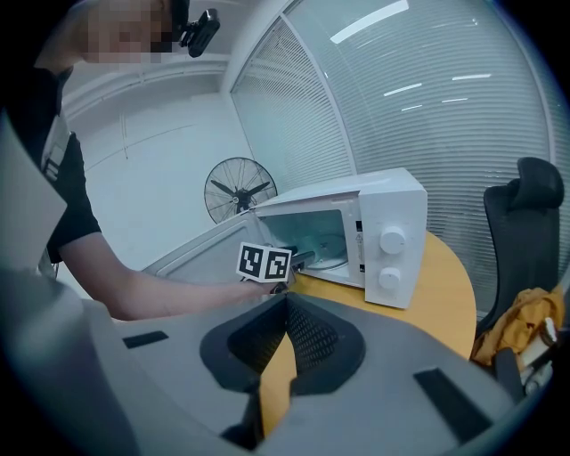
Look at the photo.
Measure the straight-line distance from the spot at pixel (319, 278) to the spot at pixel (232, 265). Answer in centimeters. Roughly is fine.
27 centimeters
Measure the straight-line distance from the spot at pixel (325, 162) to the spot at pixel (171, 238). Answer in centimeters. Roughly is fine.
164 centimeters
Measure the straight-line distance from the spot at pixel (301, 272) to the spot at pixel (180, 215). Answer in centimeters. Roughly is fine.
147 centimeters
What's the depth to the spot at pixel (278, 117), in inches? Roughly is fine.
36 inches
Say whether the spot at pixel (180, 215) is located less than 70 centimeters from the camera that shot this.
No
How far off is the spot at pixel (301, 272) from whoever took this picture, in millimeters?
418 millimeters
